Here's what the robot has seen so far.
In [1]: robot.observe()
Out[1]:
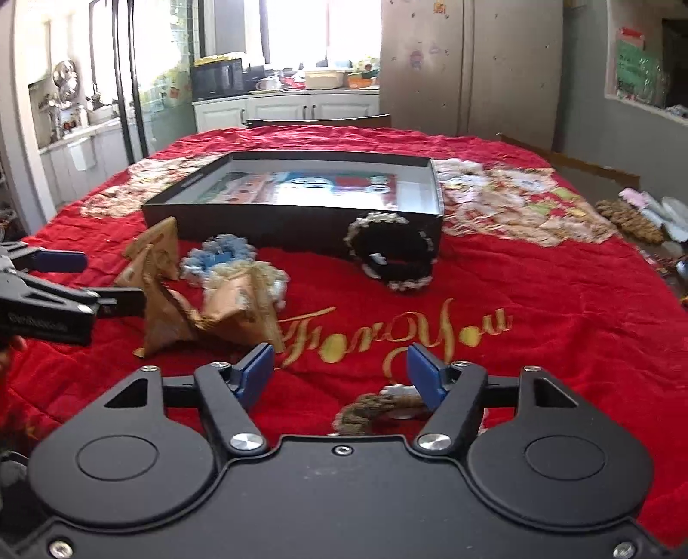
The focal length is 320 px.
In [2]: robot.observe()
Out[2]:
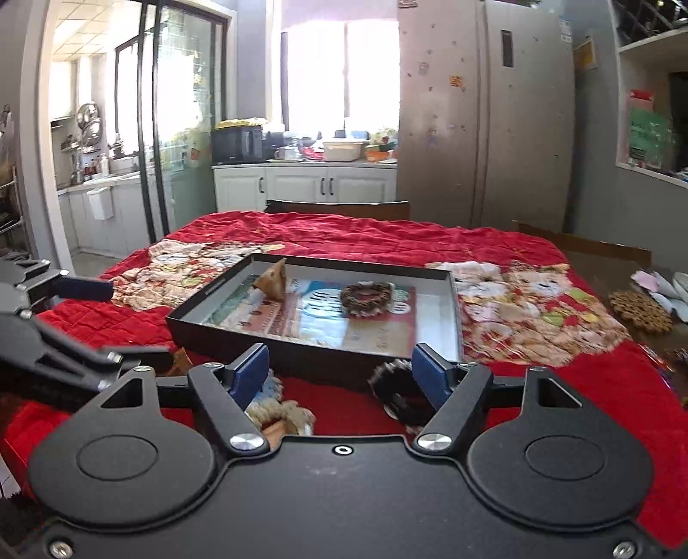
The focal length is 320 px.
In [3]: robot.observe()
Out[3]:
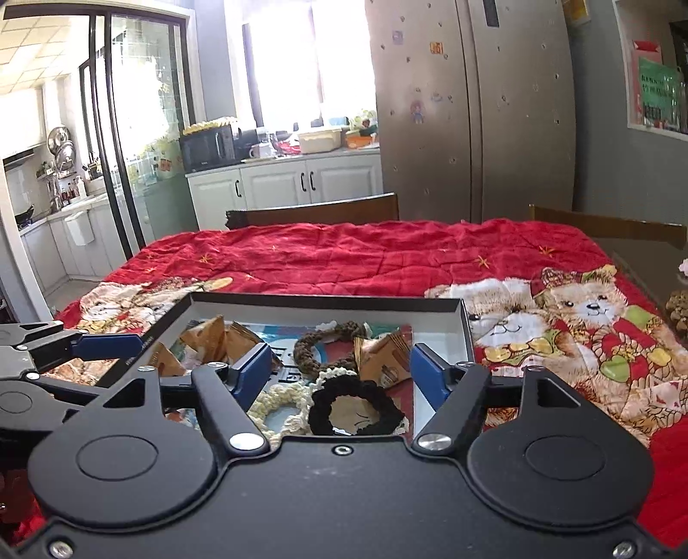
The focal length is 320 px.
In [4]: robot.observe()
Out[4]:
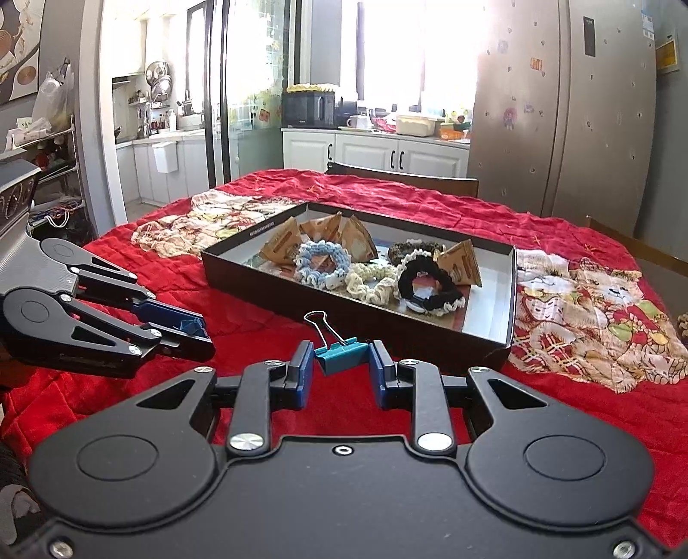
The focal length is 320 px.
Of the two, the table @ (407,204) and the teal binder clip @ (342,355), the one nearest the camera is the teal binder clip.
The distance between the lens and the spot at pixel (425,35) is one hundred eighty-one centimetres.
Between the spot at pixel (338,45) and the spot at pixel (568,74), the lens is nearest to the spot at pixel (568,74).
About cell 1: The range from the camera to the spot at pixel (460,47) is one hundred fifteen centimetres.
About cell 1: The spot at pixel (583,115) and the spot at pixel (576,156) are twenty-one centimetres apart.
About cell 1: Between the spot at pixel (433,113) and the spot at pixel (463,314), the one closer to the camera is the spot at pixel (463,314).
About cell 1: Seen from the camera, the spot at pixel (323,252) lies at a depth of twenty-nine centimetres.
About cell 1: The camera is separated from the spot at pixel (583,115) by one hundred two centimetres.
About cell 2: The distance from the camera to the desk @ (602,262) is sixty centimetres.
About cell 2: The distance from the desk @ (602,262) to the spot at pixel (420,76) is one hundred sixteen centimetres.
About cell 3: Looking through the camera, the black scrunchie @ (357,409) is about twenty-two centimetres away.
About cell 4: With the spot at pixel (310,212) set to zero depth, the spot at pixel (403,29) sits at one hundred thirty-six centimetres.
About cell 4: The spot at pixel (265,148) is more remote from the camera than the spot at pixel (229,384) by two hundred fifteen centimetres.
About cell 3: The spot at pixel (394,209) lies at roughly seventy-five centimetres from the camera.
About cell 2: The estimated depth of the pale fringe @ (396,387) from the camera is twenty-six centimetres.
